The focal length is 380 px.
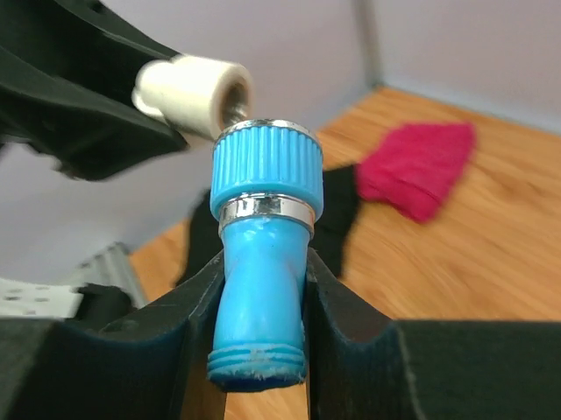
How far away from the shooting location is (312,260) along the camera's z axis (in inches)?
5.06

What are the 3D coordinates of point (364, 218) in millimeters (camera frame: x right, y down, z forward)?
(140, 14, 627)

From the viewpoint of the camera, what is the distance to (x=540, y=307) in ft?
1.44

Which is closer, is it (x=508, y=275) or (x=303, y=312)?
(x=303, y=312)

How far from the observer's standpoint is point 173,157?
0.77 m

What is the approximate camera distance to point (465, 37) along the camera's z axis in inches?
27.39

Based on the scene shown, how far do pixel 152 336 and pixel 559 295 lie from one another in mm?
524

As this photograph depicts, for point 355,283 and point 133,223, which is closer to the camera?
point 355,283

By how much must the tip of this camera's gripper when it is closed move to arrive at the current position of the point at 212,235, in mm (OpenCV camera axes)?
(-117, 27, 528)

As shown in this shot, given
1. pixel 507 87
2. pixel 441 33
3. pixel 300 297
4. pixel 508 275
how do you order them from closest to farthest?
pixel 300 297, pixel 508 275, pixel 507 87, pixel 441 33

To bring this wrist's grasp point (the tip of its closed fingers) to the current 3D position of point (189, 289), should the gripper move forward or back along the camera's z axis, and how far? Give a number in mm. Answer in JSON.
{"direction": "back", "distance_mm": 49}

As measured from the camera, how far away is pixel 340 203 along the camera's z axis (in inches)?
24.77

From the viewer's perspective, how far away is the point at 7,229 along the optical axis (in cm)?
66.1

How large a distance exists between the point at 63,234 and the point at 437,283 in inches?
26.14

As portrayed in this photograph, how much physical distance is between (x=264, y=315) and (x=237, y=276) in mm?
14

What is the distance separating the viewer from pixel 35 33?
0.651ft

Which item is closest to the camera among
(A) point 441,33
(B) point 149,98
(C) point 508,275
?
(B) point 149,98

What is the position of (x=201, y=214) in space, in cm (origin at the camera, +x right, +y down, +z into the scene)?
(-15.3, 0.9, 73.0)

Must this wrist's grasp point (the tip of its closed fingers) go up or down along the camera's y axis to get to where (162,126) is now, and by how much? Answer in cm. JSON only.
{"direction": "up", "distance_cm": 5.9}

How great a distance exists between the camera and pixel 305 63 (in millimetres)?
836

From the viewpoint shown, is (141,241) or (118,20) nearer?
(118,20)

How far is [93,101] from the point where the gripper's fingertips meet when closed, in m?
0.12

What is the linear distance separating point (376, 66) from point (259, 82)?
1.064ft

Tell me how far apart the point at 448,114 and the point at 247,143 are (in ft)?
2.50

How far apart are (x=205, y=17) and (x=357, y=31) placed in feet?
1.23

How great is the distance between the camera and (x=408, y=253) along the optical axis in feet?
1.81

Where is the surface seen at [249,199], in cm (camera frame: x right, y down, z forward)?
(-0.9, -0.3, 11.0)
